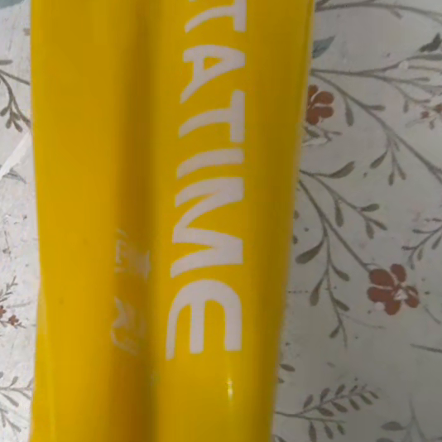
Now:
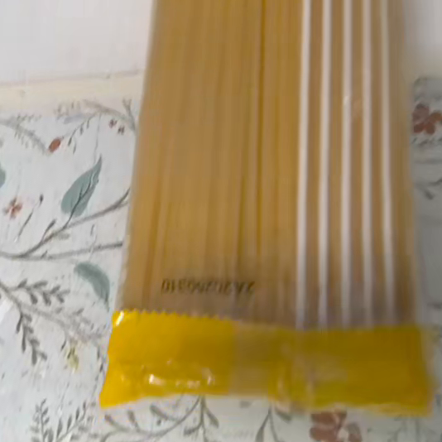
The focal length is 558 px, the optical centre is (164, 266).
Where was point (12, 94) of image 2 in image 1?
out of view
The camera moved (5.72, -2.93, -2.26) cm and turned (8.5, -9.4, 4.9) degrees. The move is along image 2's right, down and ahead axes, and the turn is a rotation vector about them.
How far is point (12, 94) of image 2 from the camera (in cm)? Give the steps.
Same point in image 1: out of view, so can't triangulate
Estimated depth ≈ 22.8 cm
